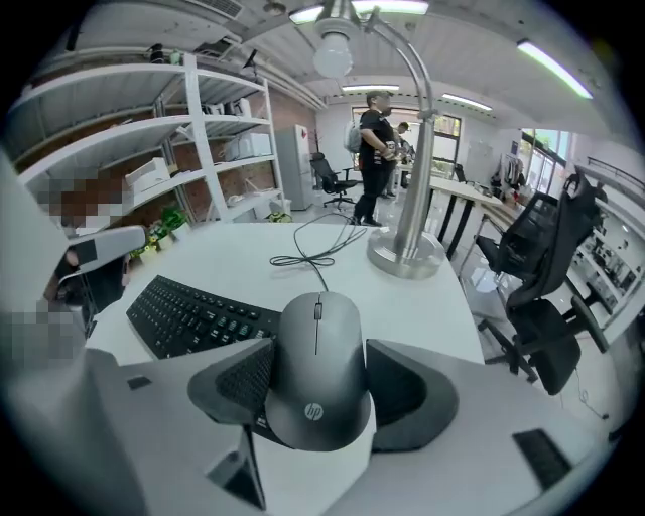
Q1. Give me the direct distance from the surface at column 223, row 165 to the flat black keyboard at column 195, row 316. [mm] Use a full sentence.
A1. As the crow flies, the surface at column 223, row 165 to the flat black keyboard at column 195, row 316 is 1364 mm.

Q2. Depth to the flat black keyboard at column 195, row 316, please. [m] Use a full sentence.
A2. The flat black keyboard at column 195, row 316 lies at roughly 0.178 m from the camera.

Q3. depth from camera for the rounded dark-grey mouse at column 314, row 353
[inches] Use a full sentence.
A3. From where the picture was taken, the rounded dark-grey mouse at column 314, row 353 is about 3.2 in away.

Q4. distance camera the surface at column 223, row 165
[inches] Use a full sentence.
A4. Looking through the camera, the surface at column 223, row 165 is about 39.8 in away.

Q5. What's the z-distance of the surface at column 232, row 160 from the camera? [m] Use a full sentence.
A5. Relative to the camera, the surface at column 232, row 160 sits at a depth of 1.320 m.

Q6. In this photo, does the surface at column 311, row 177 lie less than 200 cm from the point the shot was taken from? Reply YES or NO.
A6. NO

